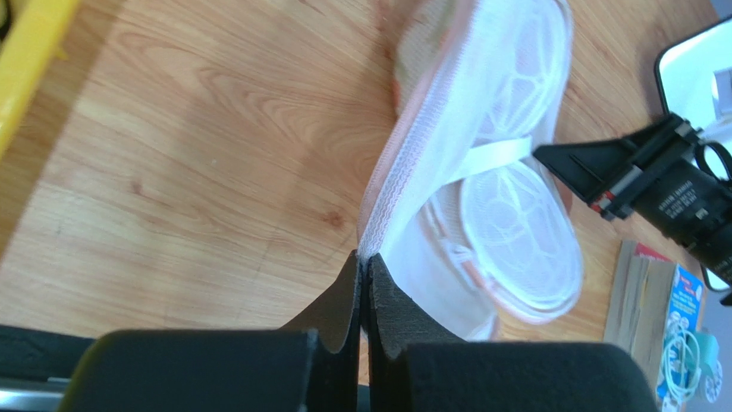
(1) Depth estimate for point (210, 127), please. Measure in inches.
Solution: 9.7 in
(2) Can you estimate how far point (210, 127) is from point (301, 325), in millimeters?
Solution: 199 mm
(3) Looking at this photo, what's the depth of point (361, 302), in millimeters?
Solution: 102 mm
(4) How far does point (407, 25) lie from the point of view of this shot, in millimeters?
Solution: 318 mm
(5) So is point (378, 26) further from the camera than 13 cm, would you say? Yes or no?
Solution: yes
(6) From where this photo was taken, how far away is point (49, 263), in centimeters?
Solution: 20.5 cm
